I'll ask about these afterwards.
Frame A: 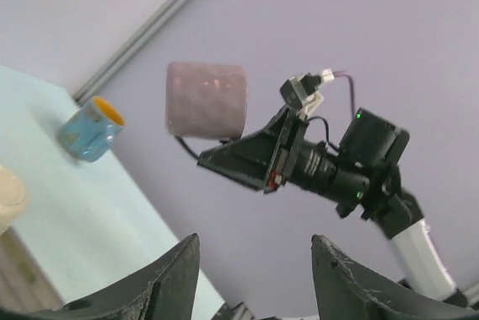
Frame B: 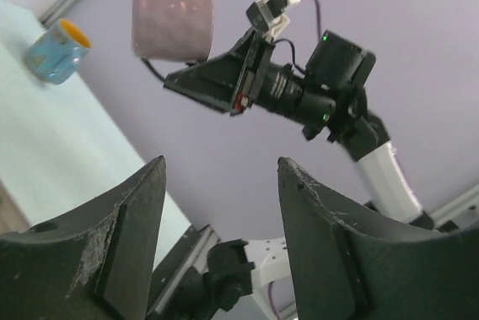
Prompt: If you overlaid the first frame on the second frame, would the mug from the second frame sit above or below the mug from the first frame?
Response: Above

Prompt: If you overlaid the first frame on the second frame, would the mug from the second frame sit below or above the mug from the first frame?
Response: Above

